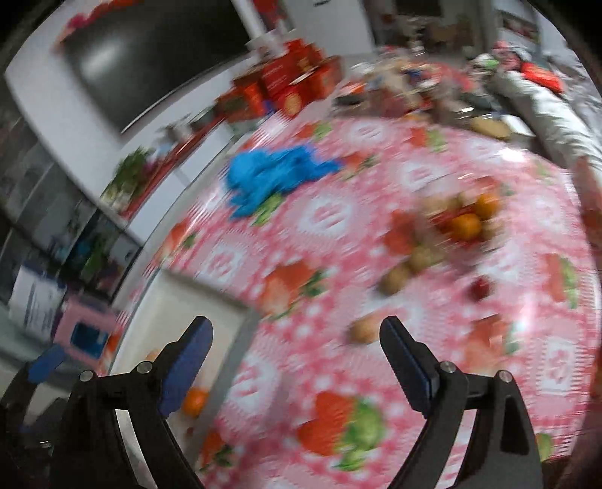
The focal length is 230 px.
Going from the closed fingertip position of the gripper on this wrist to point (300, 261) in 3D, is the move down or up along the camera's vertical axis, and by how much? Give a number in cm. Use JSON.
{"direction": "up", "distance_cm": 3.0}

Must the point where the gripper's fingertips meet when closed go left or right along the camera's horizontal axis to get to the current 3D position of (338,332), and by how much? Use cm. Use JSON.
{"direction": "right", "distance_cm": 4.7}

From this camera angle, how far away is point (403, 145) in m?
0.371

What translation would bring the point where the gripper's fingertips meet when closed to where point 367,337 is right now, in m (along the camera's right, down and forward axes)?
(0.071, 0.044, 0.084)

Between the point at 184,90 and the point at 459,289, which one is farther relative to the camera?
the point at 184,90

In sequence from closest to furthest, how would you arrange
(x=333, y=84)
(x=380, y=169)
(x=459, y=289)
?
1. (x=459, y=289)
2. (x=380, y=169)
3. (x=333, y=84)

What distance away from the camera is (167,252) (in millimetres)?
377

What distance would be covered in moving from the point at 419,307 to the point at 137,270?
1.628 metres

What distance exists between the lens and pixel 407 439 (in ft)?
0.502

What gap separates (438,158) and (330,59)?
2.634m

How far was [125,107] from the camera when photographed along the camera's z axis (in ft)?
3.522

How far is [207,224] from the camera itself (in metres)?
0.413

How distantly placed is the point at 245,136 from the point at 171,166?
584 millimetres

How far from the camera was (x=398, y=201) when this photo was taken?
307 millimetres

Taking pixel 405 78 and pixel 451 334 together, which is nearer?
pixel 451 334

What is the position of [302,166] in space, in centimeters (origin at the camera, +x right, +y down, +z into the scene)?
(1.3, -16.0, 38.4)

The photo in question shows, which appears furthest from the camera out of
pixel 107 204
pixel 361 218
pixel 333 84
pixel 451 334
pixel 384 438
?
pixel 333 84

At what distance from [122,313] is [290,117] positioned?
2000mm

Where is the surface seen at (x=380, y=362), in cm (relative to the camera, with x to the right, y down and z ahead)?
(8.8, 10.8, 20.8)

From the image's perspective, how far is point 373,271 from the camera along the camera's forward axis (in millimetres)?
266

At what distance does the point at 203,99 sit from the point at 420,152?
214.5 centimetres

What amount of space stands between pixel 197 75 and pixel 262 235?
6.885ft

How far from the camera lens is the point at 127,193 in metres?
1.319

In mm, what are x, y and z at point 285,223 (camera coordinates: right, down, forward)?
(-15, -51, 353)

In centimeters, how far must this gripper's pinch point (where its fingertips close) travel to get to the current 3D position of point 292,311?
14.5

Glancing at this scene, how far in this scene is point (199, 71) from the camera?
144.5 centimetres

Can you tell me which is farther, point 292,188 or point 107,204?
point 107,204
